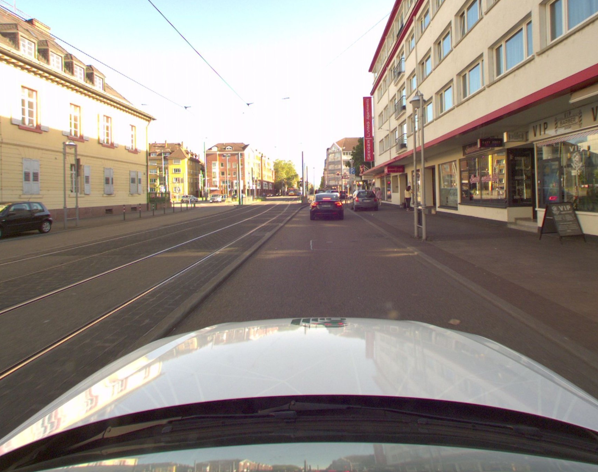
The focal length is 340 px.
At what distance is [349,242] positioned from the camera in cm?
997

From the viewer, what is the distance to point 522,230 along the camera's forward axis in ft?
34.6

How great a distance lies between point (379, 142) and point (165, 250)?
31.1m

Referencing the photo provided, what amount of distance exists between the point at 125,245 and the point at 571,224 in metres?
12.2

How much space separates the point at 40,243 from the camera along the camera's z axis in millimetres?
12491

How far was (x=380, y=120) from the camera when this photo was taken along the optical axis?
115ft

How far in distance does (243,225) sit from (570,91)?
12272mm

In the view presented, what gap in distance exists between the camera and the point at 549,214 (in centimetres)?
863

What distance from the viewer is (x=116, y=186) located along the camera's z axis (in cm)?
2774

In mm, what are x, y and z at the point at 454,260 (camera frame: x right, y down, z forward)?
(3309, 494, 7118)

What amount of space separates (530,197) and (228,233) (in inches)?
428

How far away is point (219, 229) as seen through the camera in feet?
46.6

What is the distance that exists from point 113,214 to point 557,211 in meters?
28.4

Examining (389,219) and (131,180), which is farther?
(131,180)

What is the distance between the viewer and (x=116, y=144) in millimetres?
27225

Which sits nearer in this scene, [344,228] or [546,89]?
[546,89]

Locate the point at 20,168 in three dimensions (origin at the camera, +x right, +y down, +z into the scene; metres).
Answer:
(-15.20, -3.71, 18.90)

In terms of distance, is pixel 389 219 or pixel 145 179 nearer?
pixel 389 219

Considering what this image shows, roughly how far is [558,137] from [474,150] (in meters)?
4.87

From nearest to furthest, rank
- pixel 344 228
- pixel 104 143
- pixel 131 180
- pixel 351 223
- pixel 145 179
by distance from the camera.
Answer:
pixel 344 228 < pixel 351 223 < pixel 104 143 < pixel 131 180 < pixel 145 179

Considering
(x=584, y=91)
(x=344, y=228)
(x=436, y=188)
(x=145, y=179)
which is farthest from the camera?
(x=145, y=179)

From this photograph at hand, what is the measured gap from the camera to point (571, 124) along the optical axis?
7.97 metres

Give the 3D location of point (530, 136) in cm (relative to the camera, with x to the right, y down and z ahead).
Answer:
(715, -302, 978)
